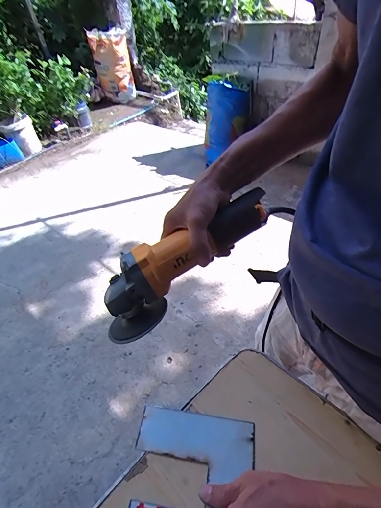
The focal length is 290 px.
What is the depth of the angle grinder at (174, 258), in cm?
39.5
